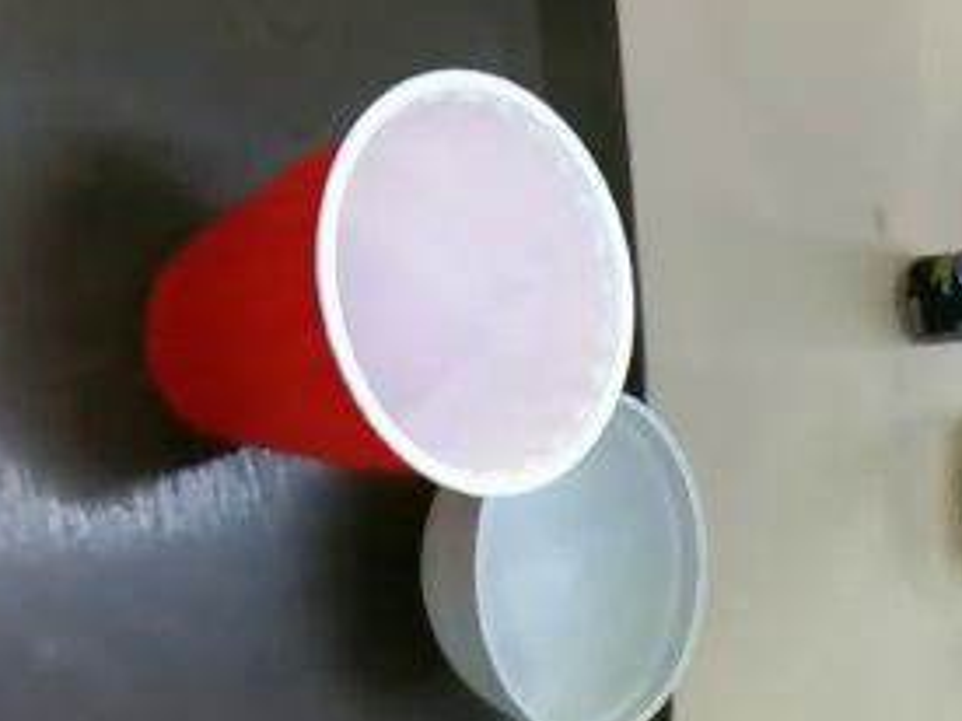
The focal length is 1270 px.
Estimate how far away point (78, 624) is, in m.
0.326
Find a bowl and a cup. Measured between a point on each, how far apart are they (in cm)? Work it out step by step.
Bowl: pixel (568, 568), depth ≈ 44.6 cm
Cup: pixel (393, 292), depth ≈ 34.7 cm
Difference across the image ≈ 9.6 cm
Depth difference = 44.6 - 34.7 = 9.9 cm
Total distance = √(difference across the image² + depth difference²) = √(9.6² + 9.9²) = 13.8 cm
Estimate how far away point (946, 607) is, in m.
0.739
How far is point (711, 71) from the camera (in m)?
0.580
